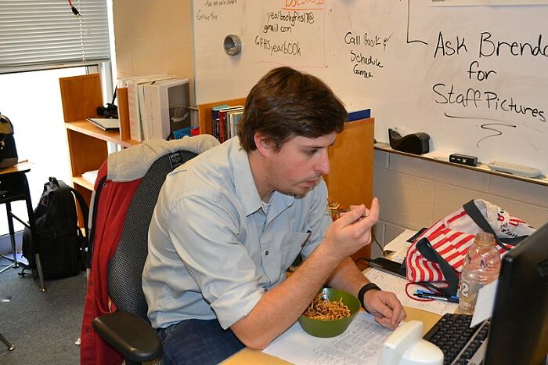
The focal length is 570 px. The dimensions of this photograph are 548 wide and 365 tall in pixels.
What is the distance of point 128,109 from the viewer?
300 centimetres

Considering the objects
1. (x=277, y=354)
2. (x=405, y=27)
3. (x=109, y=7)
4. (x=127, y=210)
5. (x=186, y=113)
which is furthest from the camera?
(x=109, y=7)

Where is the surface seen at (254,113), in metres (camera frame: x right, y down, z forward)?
(-0.05, -0.16, 1.38)

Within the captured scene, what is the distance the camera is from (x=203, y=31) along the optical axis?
9.22 ft

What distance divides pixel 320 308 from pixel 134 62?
8.07ft

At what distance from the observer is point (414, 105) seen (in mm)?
2053

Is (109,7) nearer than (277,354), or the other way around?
(277,354)

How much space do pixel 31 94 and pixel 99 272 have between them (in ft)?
7.79

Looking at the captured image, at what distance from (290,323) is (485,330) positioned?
0.42 metres

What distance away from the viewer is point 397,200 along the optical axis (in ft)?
7.27

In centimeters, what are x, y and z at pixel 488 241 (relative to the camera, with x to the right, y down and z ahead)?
(54, 15, 146)

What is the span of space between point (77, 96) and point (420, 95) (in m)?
2.26

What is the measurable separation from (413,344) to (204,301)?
74cm

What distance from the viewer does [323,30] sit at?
2.27 meters

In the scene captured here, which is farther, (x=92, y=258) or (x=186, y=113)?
(x=186, y=113)

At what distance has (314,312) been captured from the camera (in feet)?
4.46

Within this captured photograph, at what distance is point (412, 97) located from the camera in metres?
2.05

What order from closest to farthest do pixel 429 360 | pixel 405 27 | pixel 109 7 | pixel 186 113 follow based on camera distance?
pixel 429 360, pixel 405 27, pixel 186 113, pixel 109 7

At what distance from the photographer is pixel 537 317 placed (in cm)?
87

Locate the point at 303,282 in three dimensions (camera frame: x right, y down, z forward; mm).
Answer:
(64, 218, 1257)

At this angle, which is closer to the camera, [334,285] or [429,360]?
[429,360]

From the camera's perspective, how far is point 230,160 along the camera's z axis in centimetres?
144

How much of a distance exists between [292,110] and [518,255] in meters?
0.65
